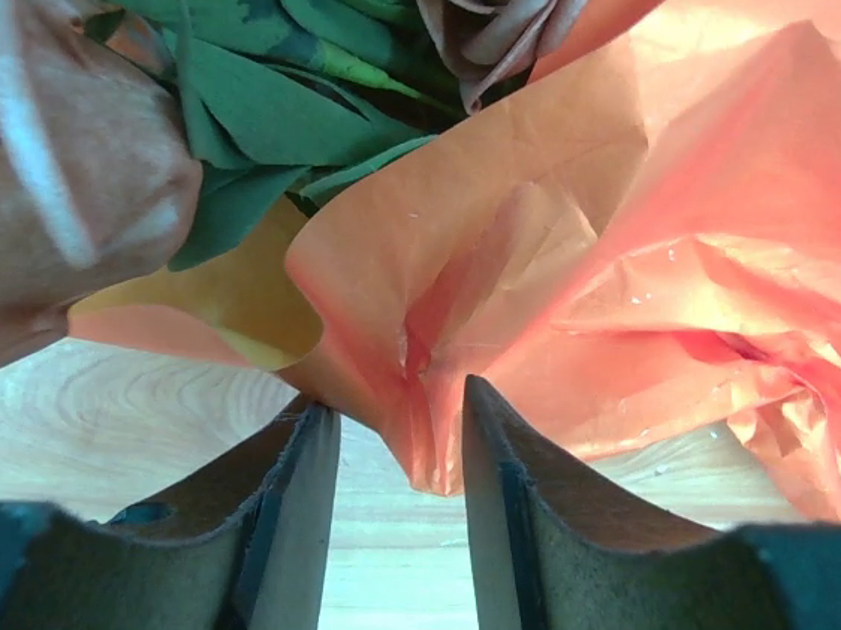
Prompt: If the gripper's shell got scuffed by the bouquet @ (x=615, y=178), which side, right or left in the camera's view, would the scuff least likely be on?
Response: Left.

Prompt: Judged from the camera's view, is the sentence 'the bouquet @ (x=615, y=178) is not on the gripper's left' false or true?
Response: True.

